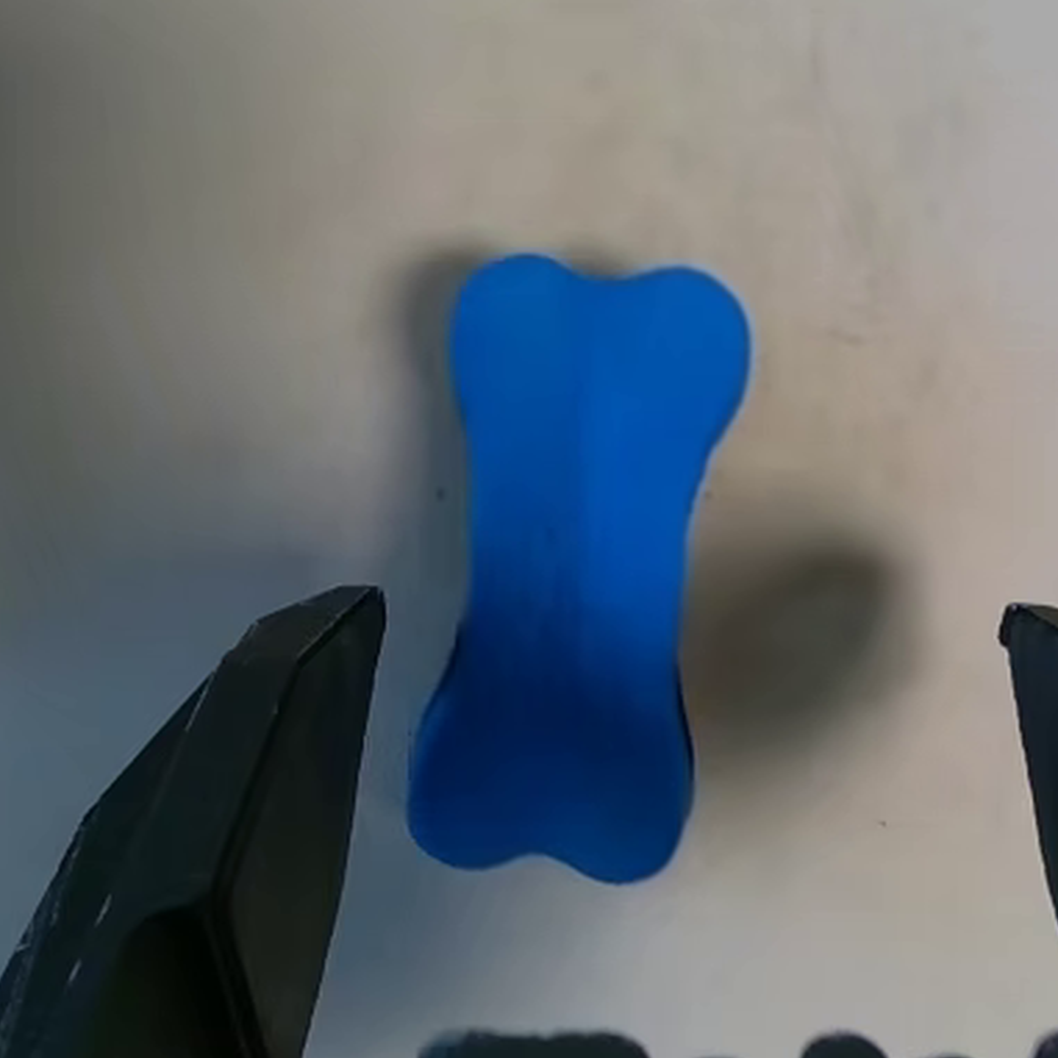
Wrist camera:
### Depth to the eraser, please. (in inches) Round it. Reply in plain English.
I'd estimate 5 in.

